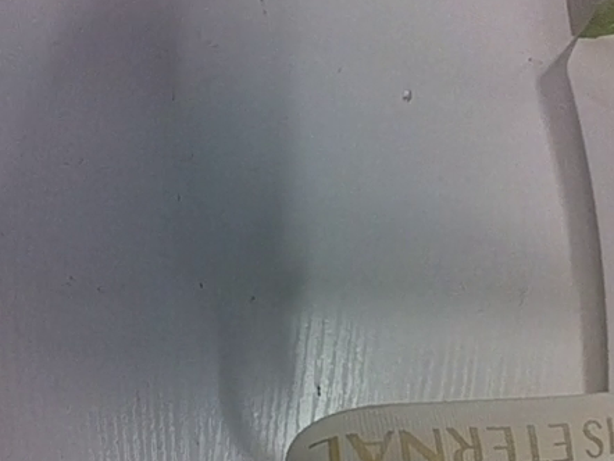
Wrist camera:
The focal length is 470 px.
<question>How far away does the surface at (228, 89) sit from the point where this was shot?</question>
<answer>6.0 inches</answer>
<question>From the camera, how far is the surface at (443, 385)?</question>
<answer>6.6 inches</answer>
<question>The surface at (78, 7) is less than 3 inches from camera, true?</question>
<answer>no</answer>
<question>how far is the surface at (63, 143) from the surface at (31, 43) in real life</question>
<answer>1.6 inches</answer>
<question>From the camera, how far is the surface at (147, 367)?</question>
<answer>5.9 inches</answer>
